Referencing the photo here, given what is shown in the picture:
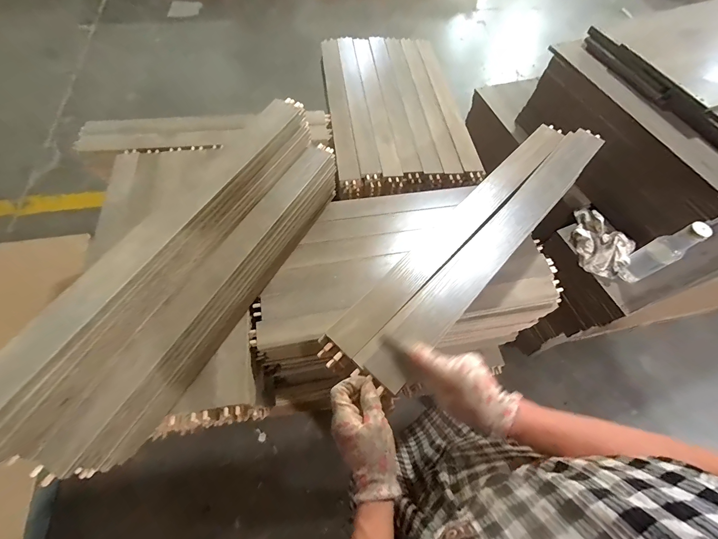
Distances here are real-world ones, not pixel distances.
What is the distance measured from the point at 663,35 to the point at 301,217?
3.865 ft

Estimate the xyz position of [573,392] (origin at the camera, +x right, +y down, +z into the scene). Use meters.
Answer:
(0.789, 0.451, 1.213)

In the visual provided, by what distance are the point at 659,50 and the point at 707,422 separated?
4.246ft

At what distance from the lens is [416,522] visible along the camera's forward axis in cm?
37.2

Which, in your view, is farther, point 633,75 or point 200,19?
point 200,19

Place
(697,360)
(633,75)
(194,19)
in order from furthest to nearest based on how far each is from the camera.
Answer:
(194,19) > (697,360) > (633,75)

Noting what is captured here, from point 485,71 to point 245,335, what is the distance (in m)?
2.252

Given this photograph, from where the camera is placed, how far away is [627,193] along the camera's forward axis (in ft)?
2.695

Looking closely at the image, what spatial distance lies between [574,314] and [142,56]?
261.1cm

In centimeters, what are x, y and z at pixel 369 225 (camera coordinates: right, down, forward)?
(2.6, -10.4, 77.9)

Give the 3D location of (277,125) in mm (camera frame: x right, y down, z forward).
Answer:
(-138, -243, 550)

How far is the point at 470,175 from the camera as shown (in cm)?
86.9

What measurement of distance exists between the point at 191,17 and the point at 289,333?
2.448 metres

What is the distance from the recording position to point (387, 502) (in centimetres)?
35.1

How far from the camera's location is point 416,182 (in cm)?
87.6

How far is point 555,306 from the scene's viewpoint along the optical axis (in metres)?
0.742

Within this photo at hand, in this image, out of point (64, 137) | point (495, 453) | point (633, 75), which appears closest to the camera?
point (495, 453)

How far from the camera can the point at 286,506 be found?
43.00 inches

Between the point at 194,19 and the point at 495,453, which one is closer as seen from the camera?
the point at 495,453

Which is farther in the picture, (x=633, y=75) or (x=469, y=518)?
(x=633, y=75)

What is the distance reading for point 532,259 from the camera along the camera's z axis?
0.760 metres

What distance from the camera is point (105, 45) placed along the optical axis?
6.072 feet

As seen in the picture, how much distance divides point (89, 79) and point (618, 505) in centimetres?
261.3
